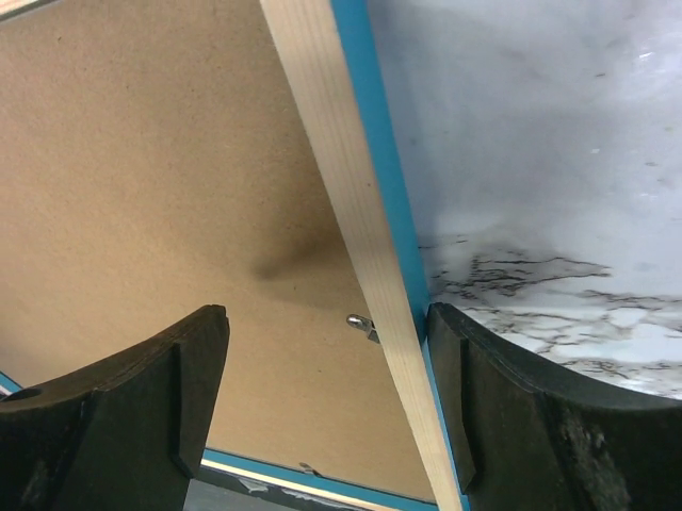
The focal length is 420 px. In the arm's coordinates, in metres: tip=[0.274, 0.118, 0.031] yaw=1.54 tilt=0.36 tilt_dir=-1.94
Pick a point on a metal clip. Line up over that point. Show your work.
Metal clip: at (363, 325)
Where the gripper would land: (339, 288)
Error right in the picture ~ 0.012 m
Error up in the picture ~ -0.017 m
Picture right, in the arm's axes = (cos(yaw), sin(yaw)) = (cos(1.54), sin(1.54)) = (0.031, 1.000)
Picture up, in the arm's axes = (-sin(yaw), cos(yaw)) = (-1.000, 0.031)
Move = error right * picture right + error up * picture up = 0.012 * (0.031, 1.000) + (-0.017) * (-1.000, 0.031) = (0.017, 0.011) m
New position = tip + move = (0.274, 0.118) + (0.017, 0.011) = (0.291, 0.129) m
Length of the move = sqrt(0.017**2 + 0.011**2) = 0.02025 m
Already lined up (within 0.02 m)? 0.02025 >= 0.02, so no
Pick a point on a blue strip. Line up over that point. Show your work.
Blue strip: at (285, 474)
Where the gripper would land: (339, 288)
Error right in the picture ~ -0.043 m
Error up in the picture ~ -0.213 m
Picture right, in the arm's axes = (cos(yaw), sin(yaw)) = (cos(1.54), sin(1.54)) = (0.031, 1.000)
Picture up, in the arm's axes = (-sin(yaw), cos(yaw)) = (-1.000, 0.031)
Move = error right * picture right + error up * picture up = -0.043 * (0.031, 1.000) + (-0.213) * (-1.000, 0.031) = (0.212, -0.050) m
New position = tip + move = (0.274, 0.118) + (0.212, -0.050) = (0.486, 0.068) m
Length of the move = sqrt(0.212**2 + (-0.050)**2) = 0.218 m
Already lined up (within 0.02 m)? 0.218 >= 0.02, so no
